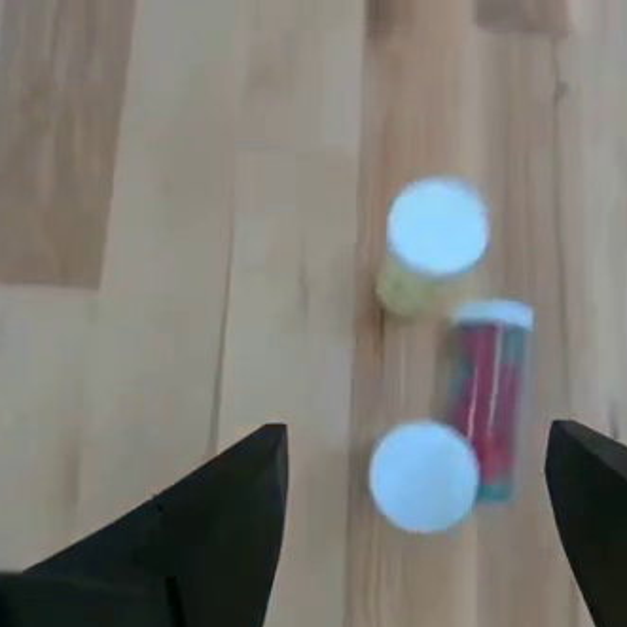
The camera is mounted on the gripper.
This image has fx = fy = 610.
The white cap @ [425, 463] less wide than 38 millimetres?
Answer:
Yep
